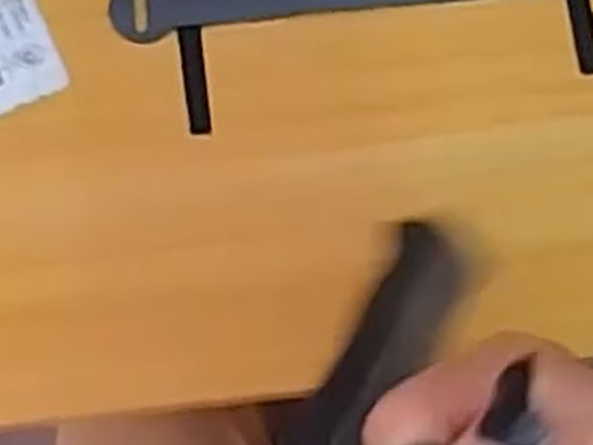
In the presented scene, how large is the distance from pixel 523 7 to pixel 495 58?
27 millimetres

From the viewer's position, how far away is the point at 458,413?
0.231 m

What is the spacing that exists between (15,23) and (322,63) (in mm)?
129

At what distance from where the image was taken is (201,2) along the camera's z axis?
1.505 ft

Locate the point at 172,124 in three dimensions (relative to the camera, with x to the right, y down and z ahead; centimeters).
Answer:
(-5.0, -4.0, 44.4)

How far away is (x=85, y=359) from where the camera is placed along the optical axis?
415 millimetres

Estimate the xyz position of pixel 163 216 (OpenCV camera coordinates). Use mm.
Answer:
(-52, -3, 433)

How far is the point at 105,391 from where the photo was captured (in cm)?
41.3

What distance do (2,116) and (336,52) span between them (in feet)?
0.453

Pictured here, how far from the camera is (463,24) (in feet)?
1.484

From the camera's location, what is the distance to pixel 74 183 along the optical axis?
0.436 m

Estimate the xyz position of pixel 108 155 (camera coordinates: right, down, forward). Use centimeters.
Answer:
(-7.5, -2.7, 44.0)

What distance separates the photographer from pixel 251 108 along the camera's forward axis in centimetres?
44.5

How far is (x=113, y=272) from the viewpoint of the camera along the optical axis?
0.425 metres

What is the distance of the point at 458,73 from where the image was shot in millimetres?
445
